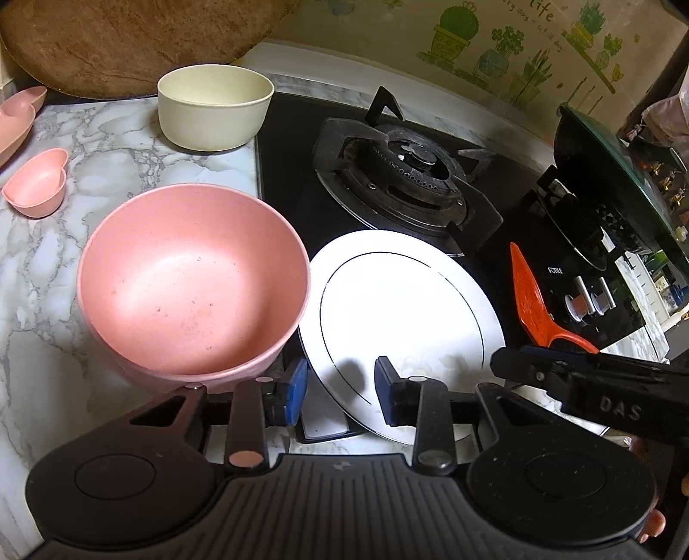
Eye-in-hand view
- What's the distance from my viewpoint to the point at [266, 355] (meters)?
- 0.123 m
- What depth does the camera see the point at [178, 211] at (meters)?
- 0.162 m
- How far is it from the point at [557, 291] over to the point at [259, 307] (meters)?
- 0.341 m
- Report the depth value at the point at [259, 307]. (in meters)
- 0.181 m
